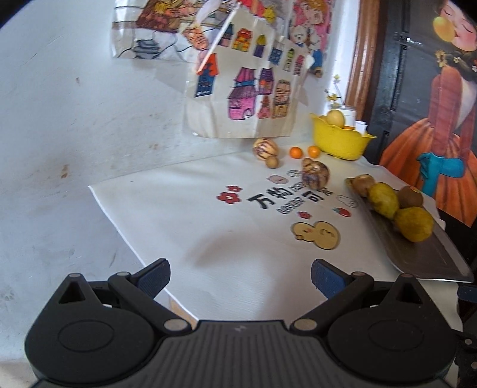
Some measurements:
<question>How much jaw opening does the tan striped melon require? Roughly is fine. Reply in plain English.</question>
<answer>roughly 2 in</answer>
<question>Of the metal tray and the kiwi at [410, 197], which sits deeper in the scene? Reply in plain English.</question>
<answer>It would be the kiwi.</answer>
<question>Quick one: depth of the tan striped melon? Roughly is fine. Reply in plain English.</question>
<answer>About 17 in from the camera.</answer>
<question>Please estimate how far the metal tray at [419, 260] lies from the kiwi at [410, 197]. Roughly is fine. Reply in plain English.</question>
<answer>Close to 7 in.</answer>
